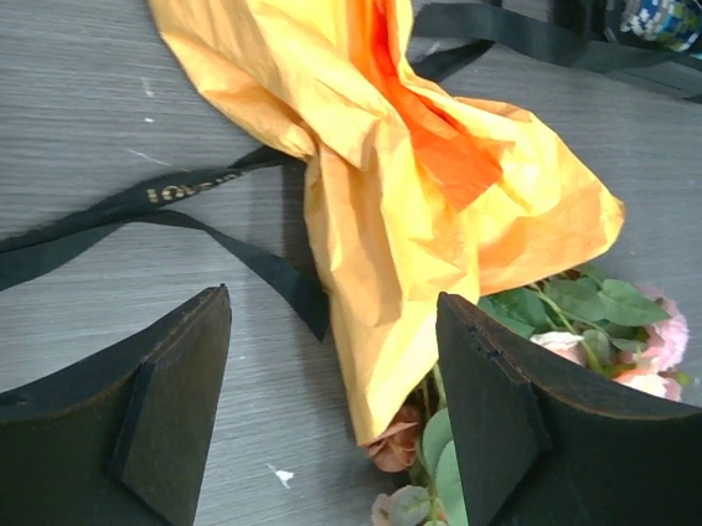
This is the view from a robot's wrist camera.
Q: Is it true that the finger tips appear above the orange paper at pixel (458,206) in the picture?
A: no
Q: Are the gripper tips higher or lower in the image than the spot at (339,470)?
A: higher
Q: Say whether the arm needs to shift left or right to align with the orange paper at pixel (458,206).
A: right
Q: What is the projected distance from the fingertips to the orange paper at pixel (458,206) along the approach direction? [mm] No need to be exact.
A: 113 mm
